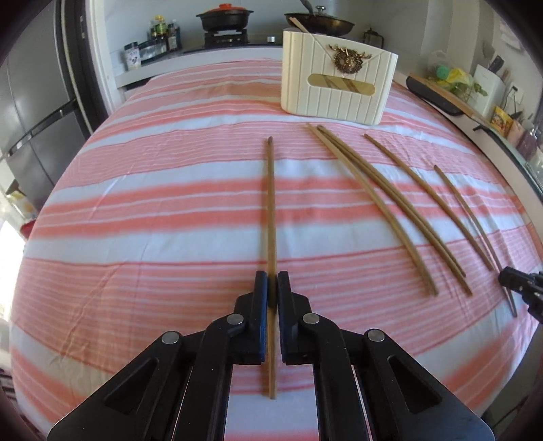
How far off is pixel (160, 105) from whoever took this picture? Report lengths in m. Estimated at 0.304 meters.
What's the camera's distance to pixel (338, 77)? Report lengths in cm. The depth is 21.7 centimeters.
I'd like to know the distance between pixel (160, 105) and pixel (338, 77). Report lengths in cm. Estimated: 30.8 centimeters.
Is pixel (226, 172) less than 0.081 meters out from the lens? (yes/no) No
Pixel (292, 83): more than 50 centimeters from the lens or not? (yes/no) No
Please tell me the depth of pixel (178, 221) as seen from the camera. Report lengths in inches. Approximately 6.0 inches.
